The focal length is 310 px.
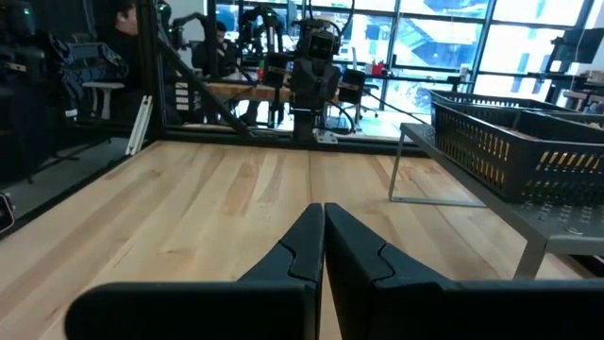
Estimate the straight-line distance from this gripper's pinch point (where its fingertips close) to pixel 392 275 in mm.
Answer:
50

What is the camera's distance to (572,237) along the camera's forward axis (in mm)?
198

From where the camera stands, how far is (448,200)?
1.784ft

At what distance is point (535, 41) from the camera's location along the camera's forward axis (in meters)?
3.448

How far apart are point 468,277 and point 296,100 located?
1.632 feet

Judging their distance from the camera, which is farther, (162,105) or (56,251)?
(162,105)

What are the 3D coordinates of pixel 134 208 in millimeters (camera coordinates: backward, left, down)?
(-452, 245, 59)

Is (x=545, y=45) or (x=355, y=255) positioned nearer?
(x=355, y=255)

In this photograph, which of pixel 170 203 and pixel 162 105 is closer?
pixel 170 203

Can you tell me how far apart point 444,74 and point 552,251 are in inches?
161.64

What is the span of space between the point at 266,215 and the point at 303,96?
1.125 ft

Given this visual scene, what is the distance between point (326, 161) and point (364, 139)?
0.566 ft

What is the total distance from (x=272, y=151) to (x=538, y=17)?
414.8cm

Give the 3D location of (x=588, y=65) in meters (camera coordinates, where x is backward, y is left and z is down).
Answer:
(-3.053, -2.875, -1.024)

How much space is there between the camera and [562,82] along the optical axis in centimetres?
323.9

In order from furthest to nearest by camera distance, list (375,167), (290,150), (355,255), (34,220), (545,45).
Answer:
(545,45) > (290,150) > (375,167) > (34,220) > (355,255)

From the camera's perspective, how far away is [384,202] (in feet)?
1.713

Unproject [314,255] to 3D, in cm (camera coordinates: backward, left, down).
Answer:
(-6.8, -0.3, 1.9)

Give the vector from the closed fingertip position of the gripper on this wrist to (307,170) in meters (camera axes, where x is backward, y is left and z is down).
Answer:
(-0.527, -0.003, -0.014)

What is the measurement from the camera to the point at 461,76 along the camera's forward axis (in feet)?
12.232

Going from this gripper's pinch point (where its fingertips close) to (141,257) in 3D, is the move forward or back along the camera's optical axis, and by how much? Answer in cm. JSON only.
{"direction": "forward", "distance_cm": 24.5}

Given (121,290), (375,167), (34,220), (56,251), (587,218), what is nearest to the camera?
(121,290)

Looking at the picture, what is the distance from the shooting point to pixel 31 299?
0.290 m

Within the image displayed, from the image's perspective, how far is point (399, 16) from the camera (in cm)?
359.2

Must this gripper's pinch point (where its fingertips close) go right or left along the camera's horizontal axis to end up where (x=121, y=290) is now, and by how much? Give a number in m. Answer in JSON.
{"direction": "left", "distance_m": 0.031}

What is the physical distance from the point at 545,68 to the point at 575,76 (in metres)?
0.396

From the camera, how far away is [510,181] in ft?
0.760
